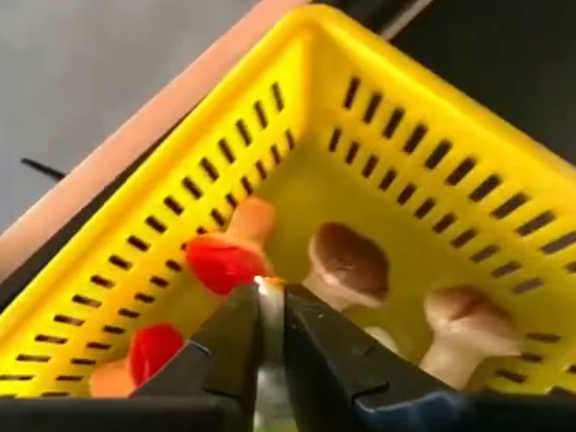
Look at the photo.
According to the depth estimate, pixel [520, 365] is 5.2 inches from the camera.
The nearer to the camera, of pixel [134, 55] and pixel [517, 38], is pixel [517, 38].
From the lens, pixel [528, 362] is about 5.2 inches away.
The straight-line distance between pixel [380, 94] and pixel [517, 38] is 3.3 inches.
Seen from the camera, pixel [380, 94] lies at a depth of 4.7 inches.
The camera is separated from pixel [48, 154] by 43.1 inches.
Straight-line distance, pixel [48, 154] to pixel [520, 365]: 46.8 inches.
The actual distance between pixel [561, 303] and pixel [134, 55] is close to 47.6 inches.
